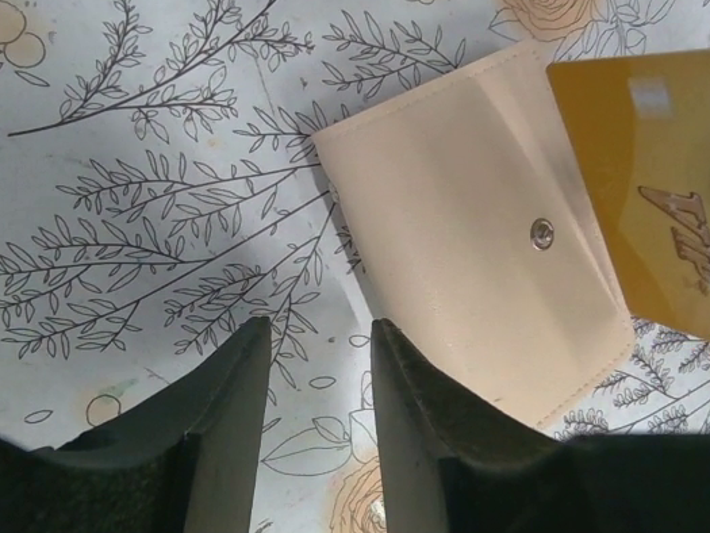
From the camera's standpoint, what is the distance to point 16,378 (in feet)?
0.438

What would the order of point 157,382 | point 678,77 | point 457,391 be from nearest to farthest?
1. point 457,391
2. point 678,77
3. point 157,382

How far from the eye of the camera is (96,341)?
0.140 m

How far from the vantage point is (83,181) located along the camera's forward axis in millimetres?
136

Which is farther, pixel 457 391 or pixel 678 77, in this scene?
pixel 678 77

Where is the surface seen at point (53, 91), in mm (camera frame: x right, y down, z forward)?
(-71, -41, 131)

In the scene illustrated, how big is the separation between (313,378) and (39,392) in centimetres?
6.9

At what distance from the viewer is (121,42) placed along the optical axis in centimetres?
13.6

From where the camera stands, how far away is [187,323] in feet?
0.484

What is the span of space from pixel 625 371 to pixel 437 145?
4.36 inches

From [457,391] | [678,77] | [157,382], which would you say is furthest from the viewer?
[157,382]

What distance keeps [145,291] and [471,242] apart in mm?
86

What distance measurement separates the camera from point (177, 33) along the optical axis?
0.462ft

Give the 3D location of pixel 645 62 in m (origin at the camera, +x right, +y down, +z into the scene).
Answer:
(0.060, -0.042, 0.122)

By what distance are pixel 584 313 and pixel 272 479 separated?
0.103 m

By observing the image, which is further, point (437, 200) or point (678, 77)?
point (437, 200)

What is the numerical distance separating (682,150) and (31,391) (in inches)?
6.23

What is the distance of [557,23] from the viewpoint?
183mm

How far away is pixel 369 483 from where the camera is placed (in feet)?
0.561

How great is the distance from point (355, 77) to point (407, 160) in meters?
0.029

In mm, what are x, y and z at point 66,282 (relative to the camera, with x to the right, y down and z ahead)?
(-69, 4, 136)

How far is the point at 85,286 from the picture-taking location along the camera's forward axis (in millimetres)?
138

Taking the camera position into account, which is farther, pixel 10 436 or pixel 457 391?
pixel 10 436
